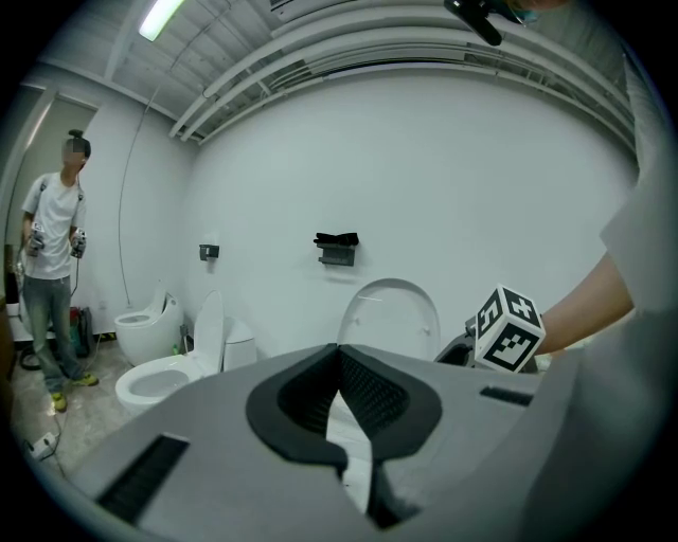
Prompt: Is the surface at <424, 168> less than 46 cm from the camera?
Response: Nope

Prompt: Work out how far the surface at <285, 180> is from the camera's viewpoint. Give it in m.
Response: About 0.974 m

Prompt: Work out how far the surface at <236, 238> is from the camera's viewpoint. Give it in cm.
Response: About 110.0 cm

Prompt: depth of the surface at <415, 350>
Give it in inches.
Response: About 19.6 in

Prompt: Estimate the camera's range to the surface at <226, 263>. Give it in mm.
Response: About 1132 mm

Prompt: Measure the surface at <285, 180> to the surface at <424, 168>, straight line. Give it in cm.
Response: About 84.9 cm

